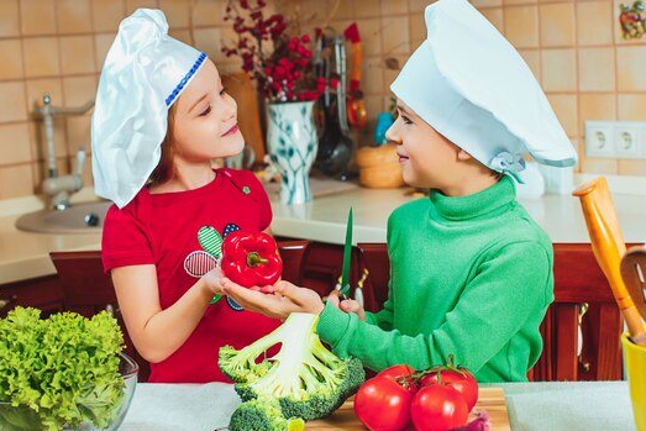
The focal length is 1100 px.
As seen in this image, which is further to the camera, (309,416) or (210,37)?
(210,37)

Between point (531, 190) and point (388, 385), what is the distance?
1571 millimetres

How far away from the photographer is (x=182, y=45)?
178 centimetres

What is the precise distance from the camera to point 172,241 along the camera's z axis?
1.80 m

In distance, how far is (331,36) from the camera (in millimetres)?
3262

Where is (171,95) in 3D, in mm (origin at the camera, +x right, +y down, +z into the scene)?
(-240, -189, 1743)

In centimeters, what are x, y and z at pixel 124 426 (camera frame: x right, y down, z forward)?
(-23, 25, 130)

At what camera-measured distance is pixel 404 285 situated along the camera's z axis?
1.62 meters

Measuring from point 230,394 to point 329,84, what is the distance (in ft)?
6.06

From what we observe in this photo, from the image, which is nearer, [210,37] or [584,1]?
[584,1]

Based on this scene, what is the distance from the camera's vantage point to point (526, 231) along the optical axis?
1.50 meters

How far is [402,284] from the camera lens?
1634 mm

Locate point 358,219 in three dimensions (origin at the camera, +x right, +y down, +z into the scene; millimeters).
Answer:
(84, 9, 2586)

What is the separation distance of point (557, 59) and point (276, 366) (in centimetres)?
177

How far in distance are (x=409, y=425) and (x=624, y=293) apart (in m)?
0.31

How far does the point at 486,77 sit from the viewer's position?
1436 millimetres

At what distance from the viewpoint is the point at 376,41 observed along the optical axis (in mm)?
3252

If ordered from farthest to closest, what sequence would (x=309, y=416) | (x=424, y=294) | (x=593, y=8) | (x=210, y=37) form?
(x=210, y=37) > (x=593, y=8) > (x=424, y=294) > (x=309, y=416)

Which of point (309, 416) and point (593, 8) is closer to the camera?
point (309, 416)

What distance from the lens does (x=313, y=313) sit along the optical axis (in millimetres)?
1423

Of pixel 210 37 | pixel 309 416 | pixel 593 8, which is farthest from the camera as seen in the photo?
pixel 210 37

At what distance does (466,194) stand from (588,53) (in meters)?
1.33

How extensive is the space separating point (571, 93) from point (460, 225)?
1367 millimetres
